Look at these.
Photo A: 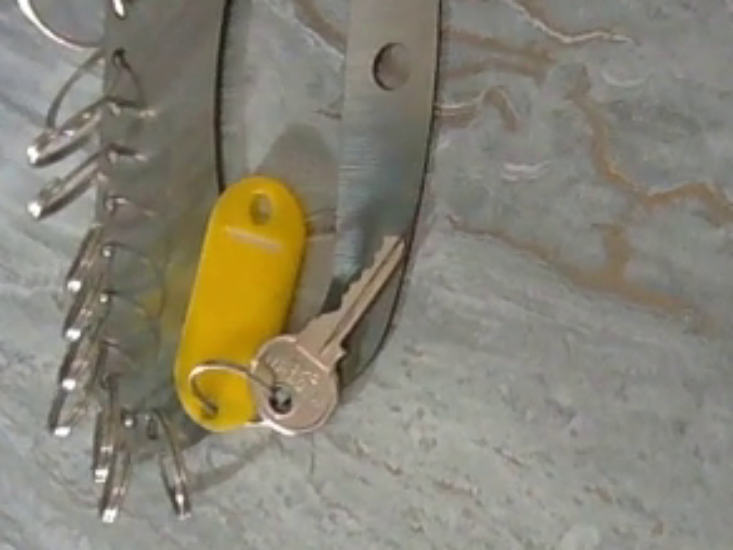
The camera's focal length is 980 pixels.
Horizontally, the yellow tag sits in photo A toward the left.
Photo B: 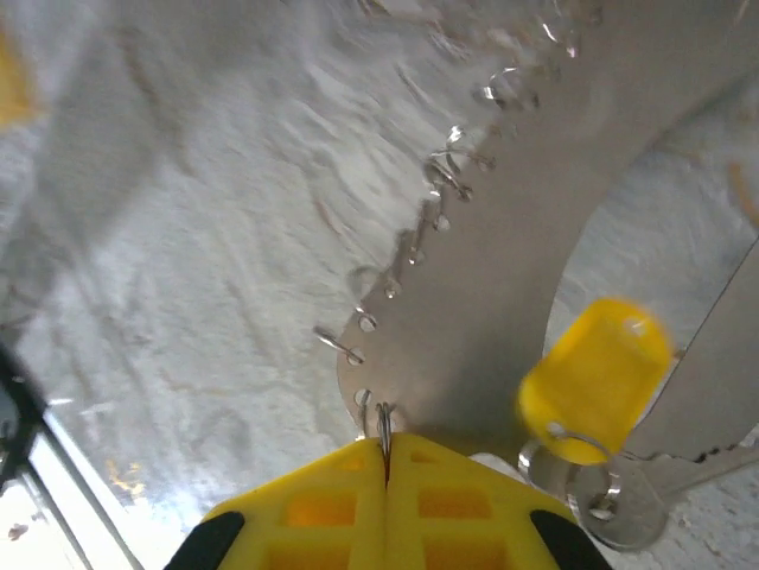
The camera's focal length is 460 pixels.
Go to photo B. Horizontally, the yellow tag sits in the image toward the right.
